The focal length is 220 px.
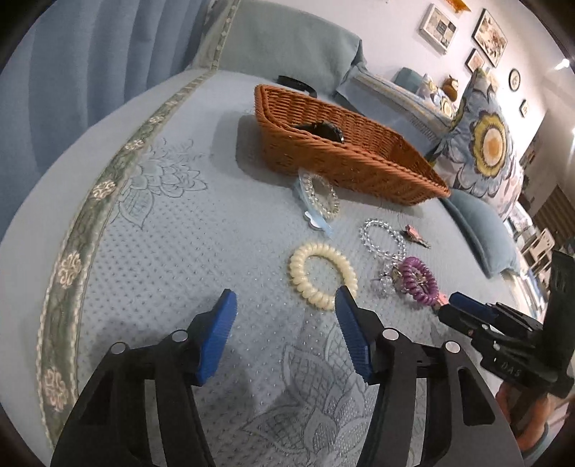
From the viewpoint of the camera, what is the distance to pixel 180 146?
0.715 ft

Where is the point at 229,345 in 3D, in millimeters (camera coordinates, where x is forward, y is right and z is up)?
(110, -32, -60)

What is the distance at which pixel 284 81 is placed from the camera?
811mm

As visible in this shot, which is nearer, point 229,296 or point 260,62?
point 229,296

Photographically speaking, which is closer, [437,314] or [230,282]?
[230,282]

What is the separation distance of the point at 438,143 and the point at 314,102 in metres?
0.419

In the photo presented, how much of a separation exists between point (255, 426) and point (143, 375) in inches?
2.64

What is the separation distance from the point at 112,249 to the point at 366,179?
260 mm

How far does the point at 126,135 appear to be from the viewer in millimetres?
211

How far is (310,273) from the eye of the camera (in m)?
0.162

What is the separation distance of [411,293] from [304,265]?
9.9cm

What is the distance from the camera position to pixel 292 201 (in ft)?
0.686

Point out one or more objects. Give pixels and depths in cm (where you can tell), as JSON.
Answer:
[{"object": "purple coil bracelet", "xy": [419, 280]}, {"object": "black watch", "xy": [322, 130], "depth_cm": 23.7}, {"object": "cream coil bracelet", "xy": [322, 275]}, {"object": "orange wicker basket", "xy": [359, 162], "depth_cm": 19.6}]

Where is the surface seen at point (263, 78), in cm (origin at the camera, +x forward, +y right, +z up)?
(80.8, -10.7, 72.0)

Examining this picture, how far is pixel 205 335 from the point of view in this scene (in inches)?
2.95

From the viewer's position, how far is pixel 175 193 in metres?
0.170

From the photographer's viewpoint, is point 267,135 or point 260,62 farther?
point 260,62

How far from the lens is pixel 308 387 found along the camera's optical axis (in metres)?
0.108
